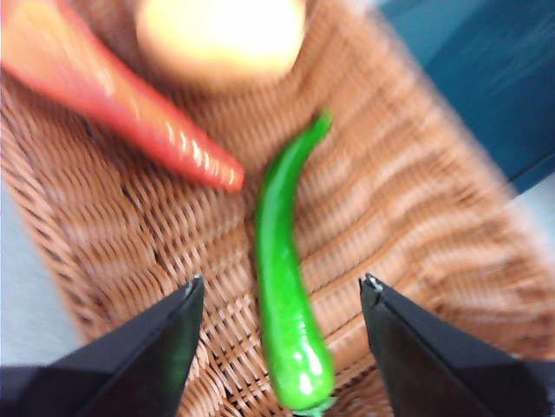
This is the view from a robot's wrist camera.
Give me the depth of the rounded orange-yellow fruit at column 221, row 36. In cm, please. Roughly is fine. 20 centimeters.
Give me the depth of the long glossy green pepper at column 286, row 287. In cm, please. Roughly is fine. 20 centimeters.
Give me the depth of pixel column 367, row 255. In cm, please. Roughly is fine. 23 centimeters.
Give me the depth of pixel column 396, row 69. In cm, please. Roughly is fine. 21 centimeters.
